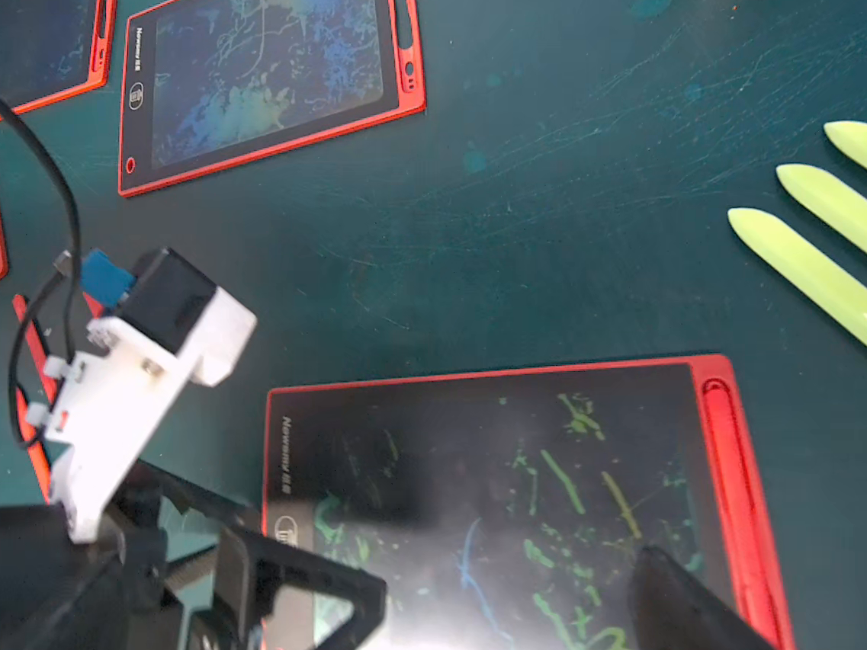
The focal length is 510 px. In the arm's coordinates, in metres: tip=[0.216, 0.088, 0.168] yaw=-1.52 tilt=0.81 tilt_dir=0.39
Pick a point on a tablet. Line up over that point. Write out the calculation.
Tablet: at (277, 60)
Where the gripper would land: (484, 513)
Offset right in the image ≈ -0.123 m
Offset up in the image ≈ 0.262 m
Image right, in the arm's axes = (cos(yaw), sin(yaw)) = (cos(-1.52), sin(-1.52)) = (0.051, -0.999)
Image up, in the arm's axes = (-sin(yaw), cos(yaw)) = (0.999, 0.051)
Move = offset right * image right + offset up * image up = -0.123 * (0.051, -0.999) + 0.262 * (0.999, 0.051) = (0.255, 0.136) m
Goal = tip + move = (0.216, 0.088) + (0.255, 0.136) = (0.471, 0.224) m
Length of the move = sqrt(0.255^2 + 0.136^2) = 0.289 m
Lined up already (within 0.02 m)? 0.289 >= 0.02, so no
